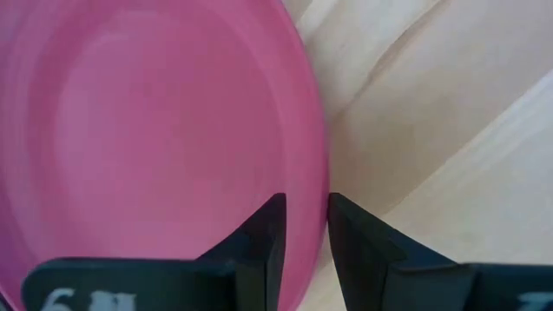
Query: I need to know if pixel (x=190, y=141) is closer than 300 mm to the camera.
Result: yes
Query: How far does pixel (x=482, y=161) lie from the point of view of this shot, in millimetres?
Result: 119 mm or so.
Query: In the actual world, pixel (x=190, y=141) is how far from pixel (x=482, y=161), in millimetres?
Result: Estimated: 144 mm.
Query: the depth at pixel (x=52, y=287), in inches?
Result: 1.4 in, roughly.
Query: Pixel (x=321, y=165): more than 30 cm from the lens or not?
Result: no
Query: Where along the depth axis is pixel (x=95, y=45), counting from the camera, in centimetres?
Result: Roughly 17.2 cm from the viewpoint.
